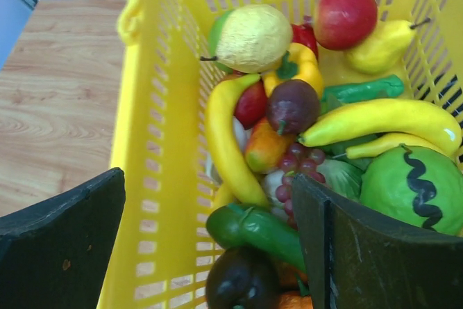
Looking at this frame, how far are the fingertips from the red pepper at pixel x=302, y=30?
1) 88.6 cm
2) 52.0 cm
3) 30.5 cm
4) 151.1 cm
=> 3
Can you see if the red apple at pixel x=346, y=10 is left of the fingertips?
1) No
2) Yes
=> 1
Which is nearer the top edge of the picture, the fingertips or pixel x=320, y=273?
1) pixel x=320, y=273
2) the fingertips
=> 2
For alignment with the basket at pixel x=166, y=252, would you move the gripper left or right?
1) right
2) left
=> 2
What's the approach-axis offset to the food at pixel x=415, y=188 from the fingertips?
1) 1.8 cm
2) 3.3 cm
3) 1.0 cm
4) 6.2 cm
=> 2
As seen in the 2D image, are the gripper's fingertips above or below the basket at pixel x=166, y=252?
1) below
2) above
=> 2
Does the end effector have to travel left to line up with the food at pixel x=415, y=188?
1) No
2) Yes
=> 1
